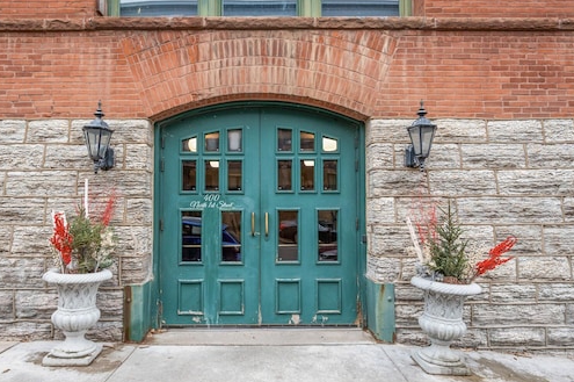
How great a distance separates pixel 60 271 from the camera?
12.7 ft

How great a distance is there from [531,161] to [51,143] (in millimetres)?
5662

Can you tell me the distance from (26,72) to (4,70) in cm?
27

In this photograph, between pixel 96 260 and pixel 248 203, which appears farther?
pixel 248 203

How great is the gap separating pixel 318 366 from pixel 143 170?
9.50 feet

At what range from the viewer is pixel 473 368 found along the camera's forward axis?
399cm

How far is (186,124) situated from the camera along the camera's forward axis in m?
4.86

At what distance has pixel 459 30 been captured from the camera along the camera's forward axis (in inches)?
189

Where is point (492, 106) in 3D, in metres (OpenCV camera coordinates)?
(2.42, -1.00, 4.78)

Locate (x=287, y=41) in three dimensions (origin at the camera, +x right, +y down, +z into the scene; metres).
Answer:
(-0.01, -1.78, 4.68)

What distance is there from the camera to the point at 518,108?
479 cm

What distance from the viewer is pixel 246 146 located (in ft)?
16.0

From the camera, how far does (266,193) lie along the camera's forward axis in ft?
16.0

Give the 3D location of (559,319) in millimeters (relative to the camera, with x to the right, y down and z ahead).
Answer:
(3104, 1477, 4603)

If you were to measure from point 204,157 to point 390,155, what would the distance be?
2262 mm

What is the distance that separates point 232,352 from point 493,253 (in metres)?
2.83

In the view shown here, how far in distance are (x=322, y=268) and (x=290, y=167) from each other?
52.8 inches

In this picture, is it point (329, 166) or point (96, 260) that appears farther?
point (329, 166)

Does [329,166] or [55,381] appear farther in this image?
[329,166]

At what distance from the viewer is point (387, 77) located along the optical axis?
186 inches

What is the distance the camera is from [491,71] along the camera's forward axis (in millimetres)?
4798
